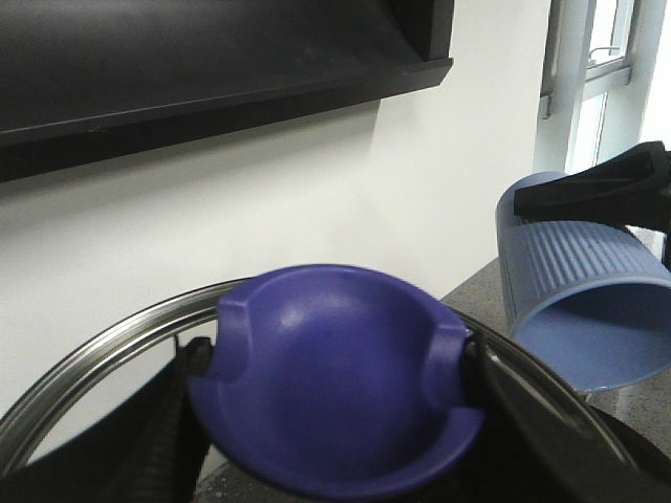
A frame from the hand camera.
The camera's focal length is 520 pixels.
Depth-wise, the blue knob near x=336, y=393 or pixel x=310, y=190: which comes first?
The blue knob near x=336, y=393 is nearer.
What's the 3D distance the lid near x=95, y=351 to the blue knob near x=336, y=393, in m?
About 0.086 m, straight-line.
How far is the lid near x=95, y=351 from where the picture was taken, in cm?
16.1 cm from the camera.
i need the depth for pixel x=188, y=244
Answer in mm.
The depth is 372 mm.
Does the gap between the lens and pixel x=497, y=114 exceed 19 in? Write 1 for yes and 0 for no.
1
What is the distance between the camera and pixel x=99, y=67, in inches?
9.8 in, roughly.
